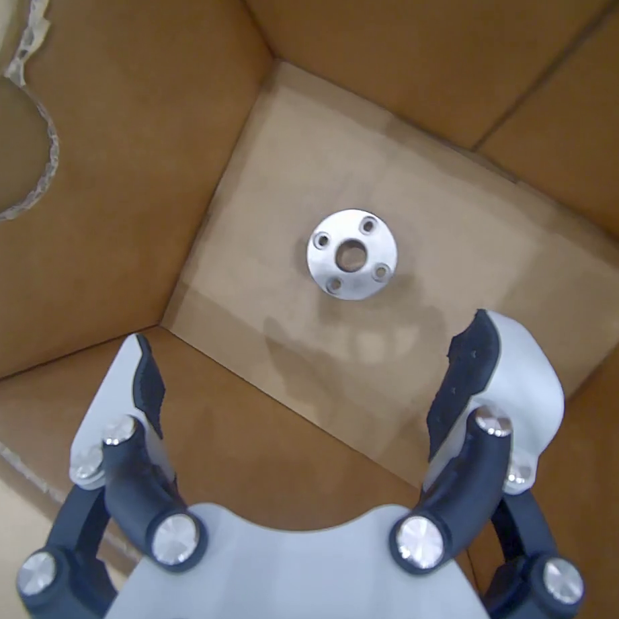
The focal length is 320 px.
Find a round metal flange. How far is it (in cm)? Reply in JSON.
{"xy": [353, 246], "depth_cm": 21.7}
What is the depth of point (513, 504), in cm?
7.1
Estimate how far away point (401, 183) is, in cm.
20.7
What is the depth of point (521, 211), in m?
0.190
